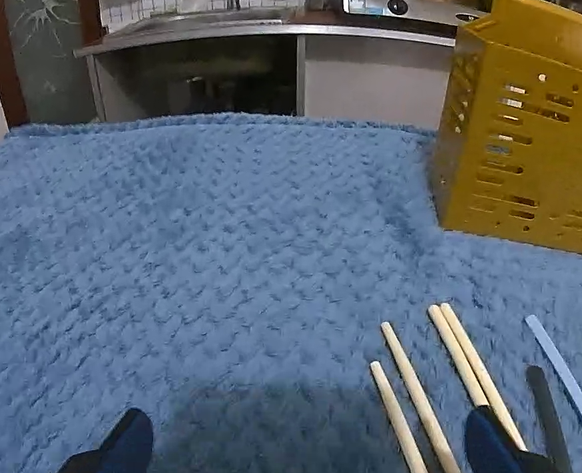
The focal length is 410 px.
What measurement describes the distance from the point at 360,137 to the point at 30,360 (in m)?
0.317

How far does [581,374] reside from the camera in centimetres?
17.0

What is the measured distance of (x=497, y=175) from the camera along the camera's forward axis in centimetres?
23.5

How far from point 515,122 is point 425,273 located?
0.107 meters

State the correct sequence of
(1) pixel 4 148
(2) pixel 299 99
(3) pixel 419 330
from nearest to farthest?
1. (3) pixel 419 330
2. (1) pixel 4 148
3. (2) pixel 299 99

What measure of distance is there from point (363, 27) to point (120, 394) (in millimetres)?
1021

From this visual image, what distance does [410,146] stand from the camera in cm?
35.9

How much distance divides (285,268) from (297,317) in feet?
0.118

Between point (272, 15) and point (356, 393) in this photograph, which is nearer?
point (356, 393)

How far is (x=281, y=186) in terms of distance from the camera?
11.82 inches

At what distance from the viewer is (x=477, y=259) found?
0.785 ft

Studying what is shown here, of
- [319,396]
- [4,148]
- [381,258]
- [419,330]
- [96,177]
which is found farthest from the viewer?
[4,148]

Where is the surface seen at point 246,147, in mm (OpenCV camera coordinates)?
(-38, -78, 352)

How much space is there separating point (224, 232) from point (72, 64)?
178.2 centimetres

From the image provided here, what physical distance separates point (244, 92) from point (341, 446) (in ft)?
4.698

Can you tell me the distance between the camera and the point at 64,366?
17.4cm

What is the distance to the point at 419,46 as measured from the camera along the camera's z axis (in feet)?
3.315

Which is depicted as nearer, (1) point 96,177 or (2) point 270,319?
(2) point 270,319

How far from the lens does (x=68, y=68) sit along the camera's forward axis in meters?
1.558

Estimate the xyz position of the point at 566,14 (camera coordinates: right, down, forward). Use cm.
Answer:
(19.6, -17.5, 22.1)

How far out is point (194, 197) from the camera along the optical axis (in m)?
0.289

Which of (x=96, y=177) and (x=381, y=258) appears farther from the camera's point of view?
(x=96, y=177)

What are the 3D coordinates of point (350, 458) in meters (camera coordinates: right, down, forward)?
(0.023, 0.086, 0.143)
